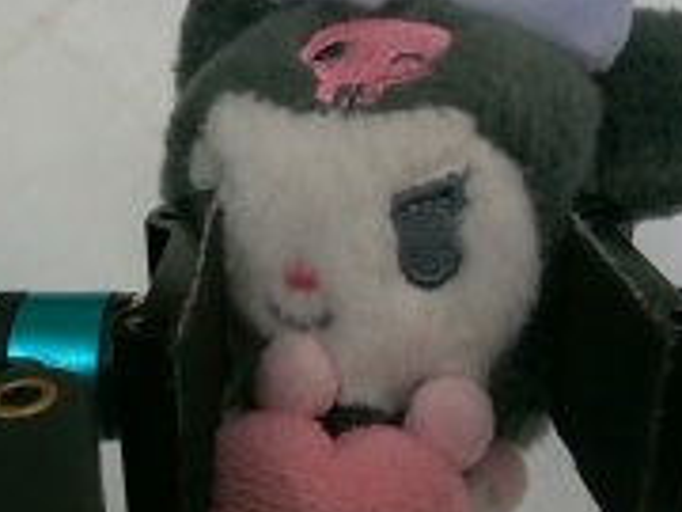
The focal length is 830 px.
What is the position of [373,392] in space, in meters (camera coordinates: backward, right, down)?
(-0.093, 0.003, 0.015)

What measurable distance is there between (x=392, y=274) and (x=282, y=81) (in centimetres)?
2.5

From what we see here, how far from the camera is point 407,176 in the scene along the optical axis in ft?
0.29

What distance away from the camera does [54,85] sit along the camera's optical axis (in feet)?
0.93

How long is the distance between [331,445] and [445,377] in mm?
15

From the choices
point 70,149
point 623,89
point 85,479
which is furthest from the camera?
point 70,149

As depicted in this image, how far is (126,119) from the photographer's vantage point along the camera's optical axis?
0.27 meters

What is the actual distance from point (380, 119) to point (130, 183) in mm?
179

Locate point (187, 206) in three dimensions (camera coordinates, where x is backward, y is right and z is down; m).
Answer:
(-0.095, -0.018, -0.006)

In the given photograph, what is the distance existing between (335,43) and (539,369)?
1.77 inches

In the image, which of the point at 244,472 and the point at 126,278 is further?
the point at 126,278

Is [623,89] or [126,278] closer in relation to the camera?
[623,89]

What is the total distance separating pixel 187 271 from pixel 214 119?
0.02 meters

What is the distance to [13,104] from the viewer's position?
0.925ft

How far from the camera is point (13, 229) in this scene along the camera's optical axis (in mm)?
253

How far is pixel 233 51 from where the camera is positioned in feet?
0.32

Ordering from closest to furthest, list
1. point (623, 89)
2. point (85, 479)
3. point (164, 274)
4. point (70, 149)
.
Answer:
point (85, 479) → point (164, 274) → point (623, 89) → point (70, 149)

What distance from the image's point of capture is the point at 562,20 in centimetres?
9.5

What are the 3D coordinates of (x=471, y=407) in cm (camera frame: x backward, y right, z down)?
(-9.1, 1.4, 1.6)

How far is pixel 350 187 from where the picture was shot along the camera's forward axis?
8.9 cm

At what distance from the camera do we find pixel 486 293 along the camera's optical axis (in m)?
0.09

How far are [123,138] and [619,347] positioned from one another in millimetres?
212

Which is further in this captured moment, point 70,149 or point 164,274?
point 70,149
